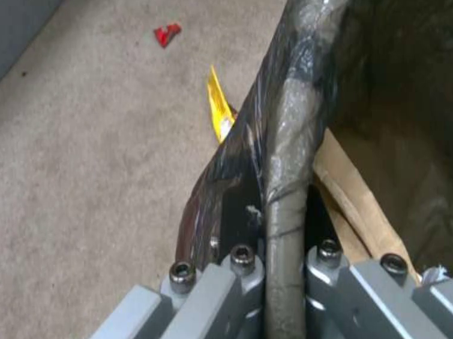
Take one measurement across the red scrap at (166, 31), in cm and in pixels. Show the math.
Actual size ~ 6.0 cm
Opposite edges: (158, 40), (175, 23)
Size in pixels = sqrt((175 - 158)**2 + (40 - 23)**2) = 24 px
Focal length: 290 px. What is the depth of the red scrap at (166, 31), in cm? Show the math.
Depth = focal length * actual size / size in pixels = 290 * 6.0 / 24 = 72.5 cm
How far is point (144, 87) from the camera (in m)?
0.613
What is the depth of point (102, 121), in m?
0.562
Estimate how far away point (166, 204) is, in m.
0.479
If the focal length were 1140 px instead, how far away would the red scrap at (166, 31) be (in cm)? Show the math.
Depth = focal length * actual size / size in pixels = 1140 * 6.0 / 24 = 285.0 cm
